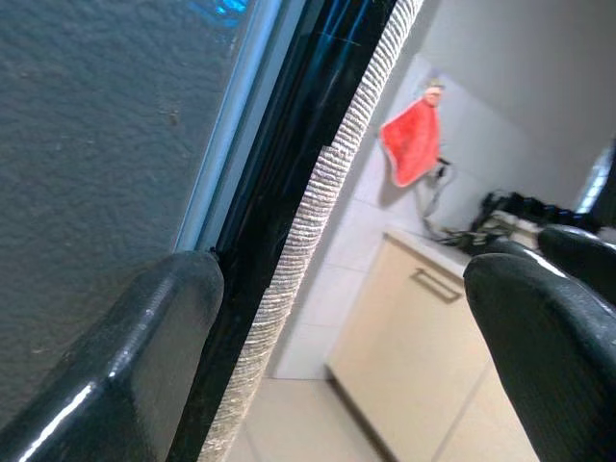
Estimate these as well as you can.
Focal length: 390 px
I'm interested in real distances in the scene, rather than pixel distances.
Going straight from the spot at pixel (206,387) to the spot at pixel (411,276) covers 109 centimeters.
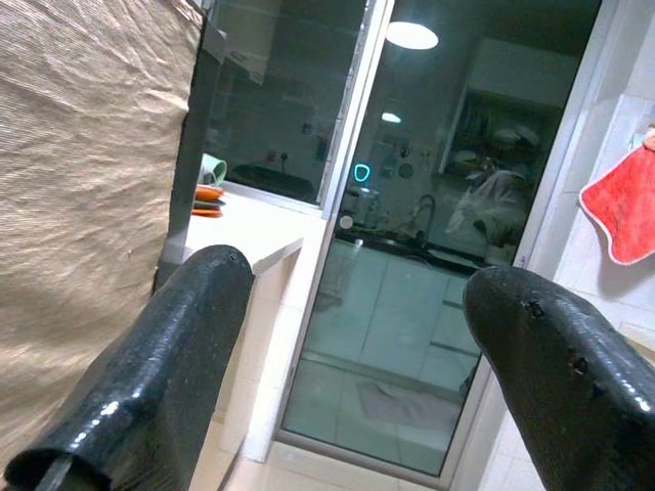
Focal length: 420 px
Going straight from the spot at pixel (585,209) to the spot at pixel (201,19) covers 97 centimeters.
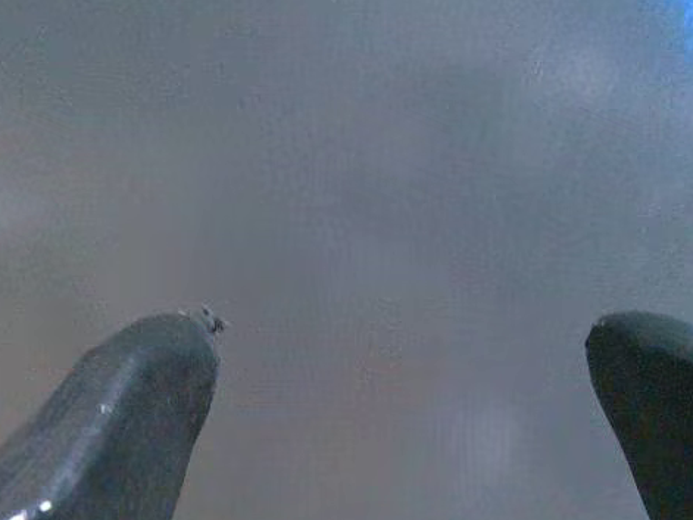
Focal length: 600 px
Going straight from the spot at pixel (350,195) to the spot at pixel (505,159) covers 5 centimeters.
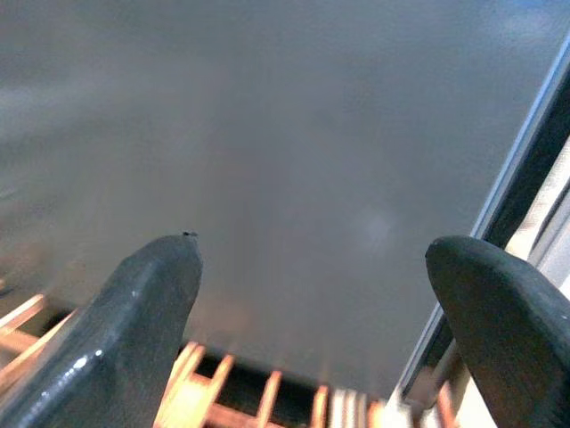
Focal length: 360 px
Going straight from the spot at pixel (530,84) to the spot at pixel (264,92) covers 16 centimeters.
